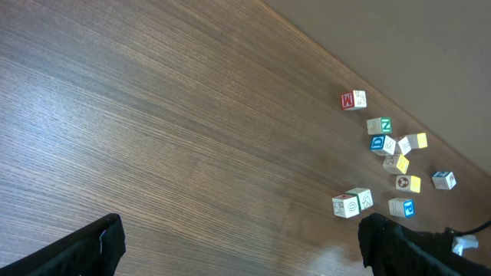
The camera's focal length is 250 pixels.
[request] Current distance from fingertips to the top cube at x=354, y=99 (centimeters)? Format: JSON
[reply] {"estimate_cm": 41}
